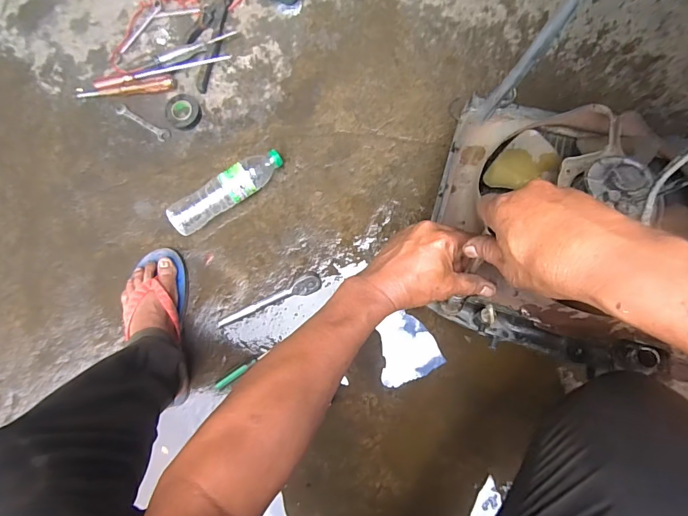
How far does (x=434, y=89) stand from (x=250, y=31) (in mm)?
371

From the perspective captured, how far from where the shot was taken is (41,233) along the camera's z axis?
70.4 cm

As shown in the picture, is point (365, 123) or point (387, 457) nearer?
point (387, 457)

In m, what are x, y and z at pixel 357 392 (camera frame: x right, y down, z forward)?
(0.021, 0.226, 0.674)

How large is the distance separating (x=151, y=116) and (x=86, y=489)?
677 mm

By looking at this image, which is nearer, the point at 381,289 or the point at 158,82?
the point at 381,289

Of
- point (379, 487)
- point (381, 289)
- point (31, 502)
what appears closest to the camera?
point (31, 502)

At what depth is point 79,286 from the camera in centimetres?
69.3

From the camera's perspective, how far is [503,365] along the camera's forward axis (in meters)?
0.655

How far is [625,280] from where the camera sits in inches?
9.97

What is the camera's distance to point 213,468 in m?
0.264

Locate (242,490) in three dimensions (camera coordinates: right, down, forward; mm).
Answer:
(-70, 158, 268)

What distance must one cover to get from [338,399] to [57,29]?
36.07 inches

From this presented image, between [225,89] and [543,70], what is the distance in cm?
57.1

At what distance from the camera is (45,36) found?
2.548 ft

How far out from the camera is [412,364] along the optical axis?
1383 millimetres

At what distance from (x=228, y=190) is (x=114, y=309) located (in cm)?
30.0

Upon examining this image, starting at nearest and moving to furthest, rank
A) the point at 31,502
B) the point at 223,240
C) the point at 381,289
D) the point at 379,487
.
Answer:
the point at 31,502, the point at 381,289, the point at 379,487, the point at 223,240

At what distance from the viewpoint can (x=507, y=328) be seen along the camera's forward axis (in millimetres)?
530

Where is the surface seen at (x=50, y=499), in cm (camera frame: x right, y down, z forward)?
(-17.8, 14.6, 23.1)

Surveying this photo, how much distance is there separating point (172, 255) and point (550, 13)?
0.798 m

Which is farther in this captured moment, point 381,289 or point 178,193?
point 178,193

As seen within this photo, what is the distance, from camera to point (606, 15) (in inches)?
28.69
